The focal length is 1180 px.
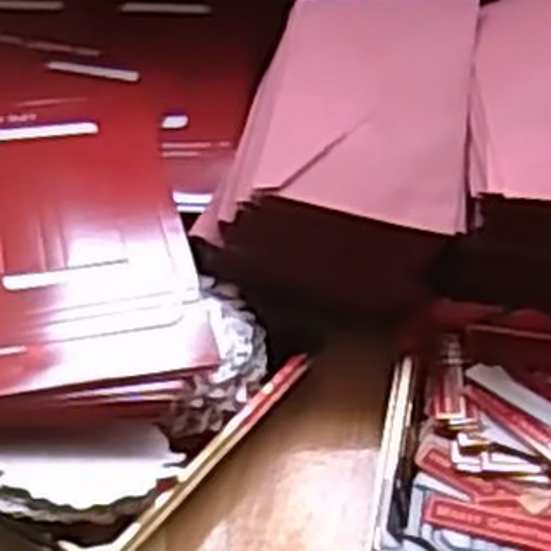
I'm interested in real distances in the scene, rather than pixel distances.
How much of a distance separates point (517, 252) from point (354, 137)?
0.092 meters

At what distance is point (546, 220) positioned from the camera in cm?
54.1

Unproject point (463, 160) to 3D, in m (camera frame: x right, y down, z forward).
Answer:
(0.088, -0.054, 0.565)

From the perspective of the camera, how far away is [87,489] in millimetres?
459

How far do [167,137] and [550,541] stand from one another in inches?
12.35

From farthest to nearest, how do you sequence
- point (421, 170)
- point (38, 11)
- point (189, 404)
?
point (38, 11) > point (421, 170) > point (189, 404)

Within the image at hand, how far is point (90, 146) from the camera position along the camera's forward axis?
63.5cm

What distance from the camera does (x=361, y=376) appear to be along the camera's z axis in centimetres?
54.7

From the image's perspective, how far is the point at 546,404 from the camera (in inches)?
20.57

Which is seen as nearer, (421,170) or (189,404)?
(189,404)

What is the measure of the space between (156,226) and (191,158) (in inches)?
3.33

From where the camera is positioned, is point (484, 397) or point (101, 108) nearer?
point (484, 397)

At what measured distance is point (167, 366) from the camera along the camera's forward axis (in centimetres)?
50.9

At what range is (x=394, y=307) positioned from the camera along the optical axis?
0.558 m

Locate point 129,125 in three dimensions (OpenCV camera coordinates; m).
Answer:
(-0.081, -0.083, 0.655)

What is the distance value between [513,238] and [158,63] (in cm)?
27.5

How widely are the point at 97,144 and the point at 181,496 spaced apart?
23.4 centimetres

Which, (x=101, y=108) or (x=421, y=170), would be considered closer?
(x=421, y=170)

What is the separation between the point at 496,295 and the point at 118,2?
360 mm

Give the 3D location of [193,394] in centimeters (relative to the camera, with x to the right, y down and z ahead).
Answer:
(-3.6, 5.1, 50.7)

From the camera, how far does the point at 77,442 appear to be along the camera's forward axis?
1.599 ft

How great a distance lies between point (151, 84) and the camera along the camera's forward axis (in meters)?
0.703

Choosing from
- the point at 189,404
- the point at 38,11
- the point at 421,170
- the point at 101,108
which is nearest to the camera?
the point at 189,404
